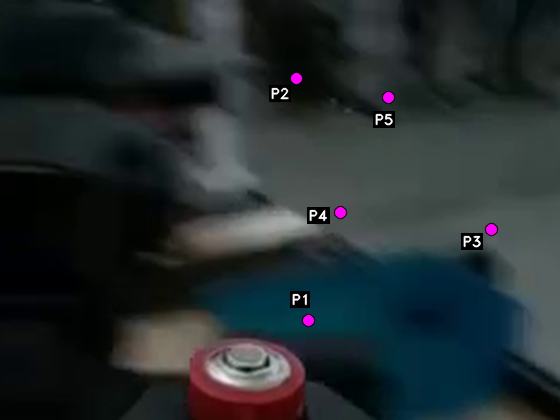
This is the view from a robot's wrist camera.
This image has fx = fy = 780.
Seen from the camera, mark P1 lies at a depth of 1.9 ft.
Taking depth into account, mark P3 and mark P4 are 2.0 ft apart.
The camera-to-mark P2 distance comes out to 17.0 ft.
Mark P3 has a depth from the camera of 10.3 ft.
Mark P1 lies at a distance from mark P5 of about 15.4 ft.
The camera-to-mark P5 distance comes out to 16.9 ft.
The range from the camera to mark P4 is 11.1 ft.
